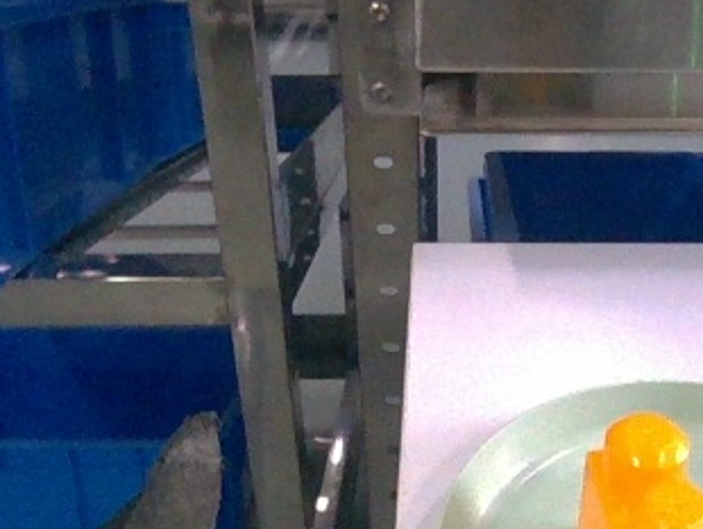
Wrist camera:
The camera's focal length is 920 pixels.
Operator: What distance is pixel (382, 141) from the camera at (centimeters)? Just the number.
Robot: 59.9
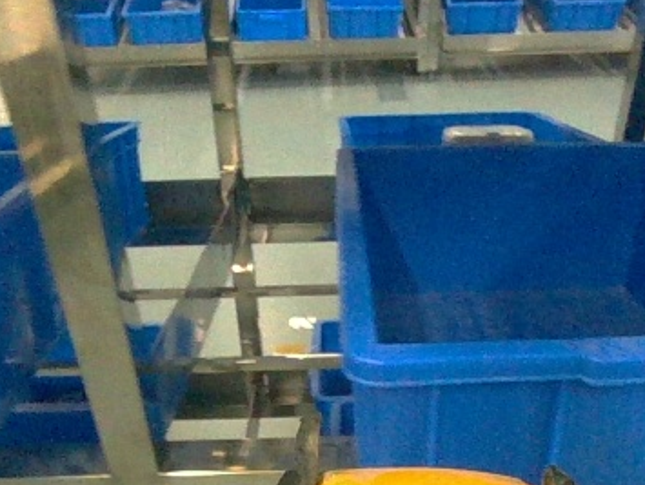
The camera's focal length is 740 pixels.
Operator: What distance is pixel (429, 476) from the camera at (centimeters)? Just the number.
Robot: 8.6
